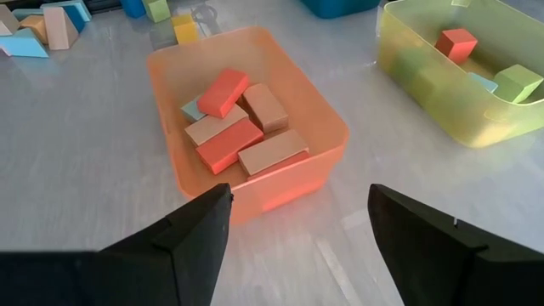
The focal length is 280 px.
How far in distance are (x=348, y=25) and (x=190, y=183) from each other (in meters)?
0.345

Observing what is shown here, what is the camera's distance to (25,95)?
348 millimetres

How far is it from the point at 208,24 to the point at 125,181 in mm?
294

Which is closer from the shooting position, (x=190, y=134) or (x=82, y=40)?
(x=190, y=134)

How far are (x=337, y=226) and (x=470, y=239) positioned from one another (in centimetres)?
17.0

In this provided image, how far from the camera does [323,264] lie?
21.0 cm

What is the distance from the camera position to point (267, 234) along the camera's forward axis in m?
0.227

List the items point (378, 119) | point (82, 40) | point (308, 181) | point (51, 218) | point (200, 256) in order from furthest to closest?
point (82, 40) → point (378, 119) → point (51, 218) → point (308, 181) → point (200, 256)

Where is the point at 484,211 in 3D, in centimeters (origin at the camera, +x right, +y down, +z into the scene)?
(17.8, 4.9, 23.1)

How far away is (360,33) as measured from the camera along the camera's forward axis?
0.406 meters

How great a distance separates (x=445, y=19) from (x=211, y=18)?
343 mm

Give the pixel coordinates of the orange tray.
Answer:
(246,127)

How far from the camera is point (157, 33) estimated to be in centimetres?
42.8

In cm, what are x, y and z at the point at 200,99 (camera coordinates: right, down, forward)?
(-7.3, -5.3, 28.0)

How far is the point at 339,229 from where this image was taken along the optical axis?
22.7cm

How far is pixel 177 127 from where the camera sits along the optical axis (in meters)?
0.274

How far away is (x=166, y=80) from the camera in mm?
285

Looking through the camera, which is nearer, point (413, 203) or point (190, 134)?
point (413, 203)
